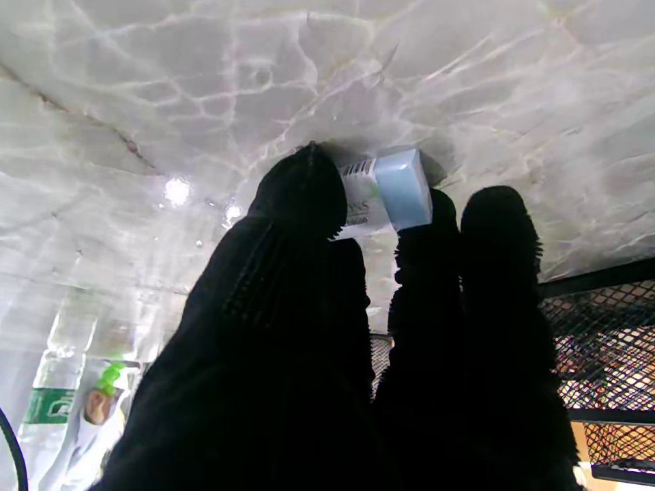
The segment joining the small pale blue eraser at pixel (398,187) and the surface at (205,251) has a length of 4.4 inches.
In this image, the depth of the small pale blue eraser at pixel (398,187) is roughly 4.3 inches.
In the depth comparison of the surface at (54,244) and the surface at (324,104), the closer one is the surface at (324,104).
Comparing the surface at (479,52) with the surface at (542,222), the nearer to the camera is the surface at (479,52).
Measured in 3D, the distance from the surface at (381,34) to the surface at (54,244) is 7.5 inches.
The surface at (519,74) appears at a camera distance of 3.0 inches.
